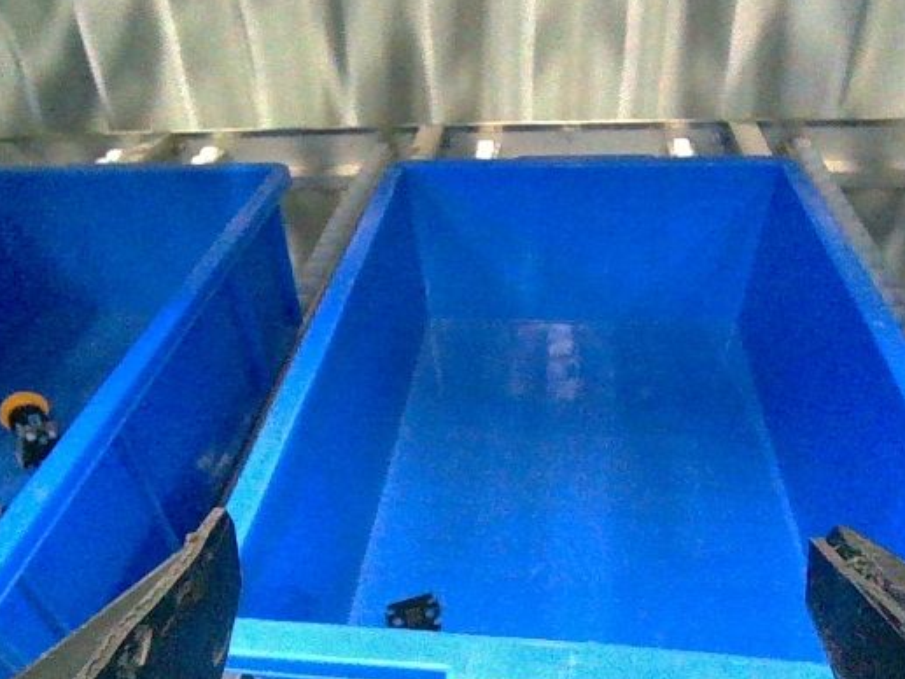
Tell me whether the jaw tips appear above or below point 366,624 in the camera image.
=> above
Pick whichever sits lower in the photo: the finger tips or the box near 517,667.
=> the box near 517,667
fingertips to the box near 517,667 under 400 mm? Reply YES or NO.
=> YES
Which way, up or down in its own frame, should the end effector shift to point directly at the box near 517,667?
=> down
